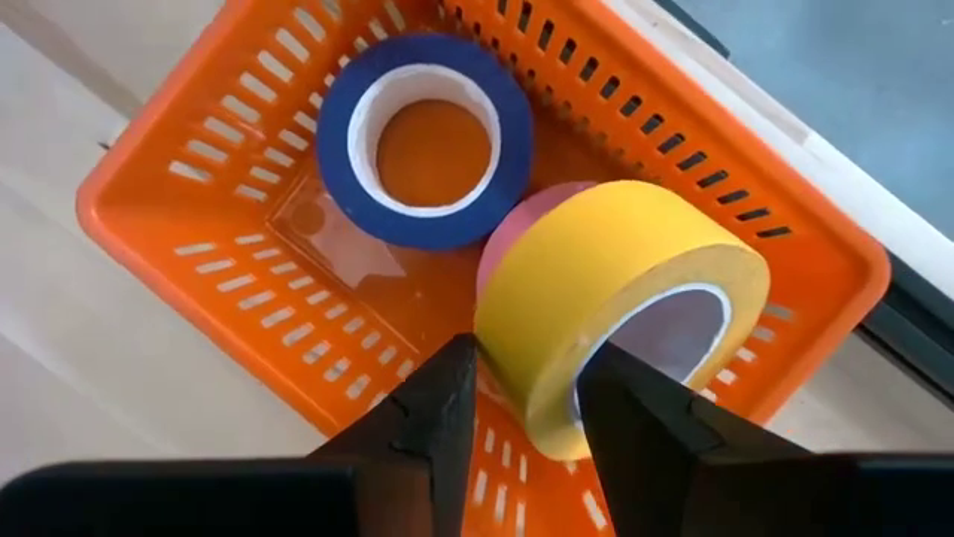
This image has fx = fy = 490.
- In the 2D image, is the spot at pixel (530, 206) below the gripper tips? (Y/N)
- N
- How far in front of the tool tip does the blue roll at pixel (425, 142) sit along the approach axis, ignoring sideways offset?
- 2.8 in
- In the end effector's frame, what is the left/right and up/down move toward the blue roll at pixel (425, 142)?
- left 1.3 in, up 1.5 in
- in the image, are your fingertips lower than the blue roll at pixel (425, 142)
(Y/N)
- Y
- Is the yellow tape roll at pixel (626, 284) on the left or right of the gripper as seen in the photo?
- right
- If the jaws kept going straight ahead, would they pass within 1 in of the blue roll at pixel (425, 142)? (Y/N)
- N
